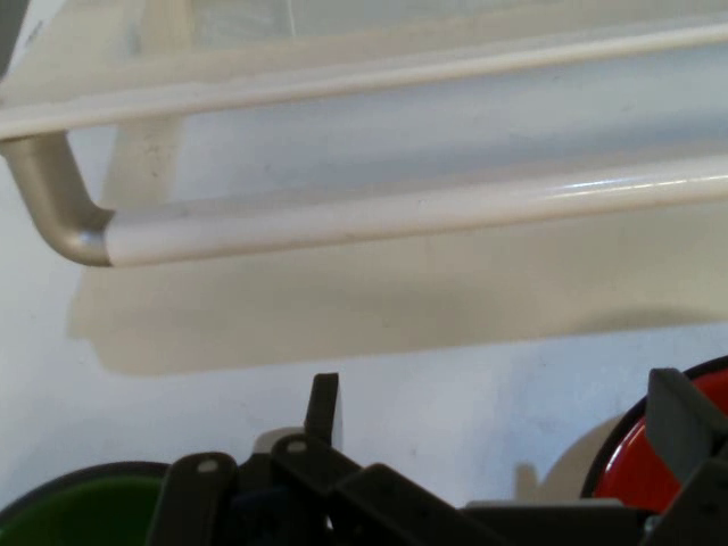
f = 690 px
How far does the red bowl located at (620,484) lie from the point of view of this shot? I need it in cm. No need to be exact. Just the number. 24
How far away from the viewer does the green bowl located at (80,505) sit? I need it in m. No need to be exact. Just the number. 0.26
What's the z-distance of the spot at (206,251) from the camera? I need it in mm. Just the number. 219
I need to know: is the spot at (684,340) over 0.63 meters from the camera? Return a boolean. False
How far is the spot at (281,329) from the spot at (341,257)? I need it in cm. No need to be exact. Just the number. 5
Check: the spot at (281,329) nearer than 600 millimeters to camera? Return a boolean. True
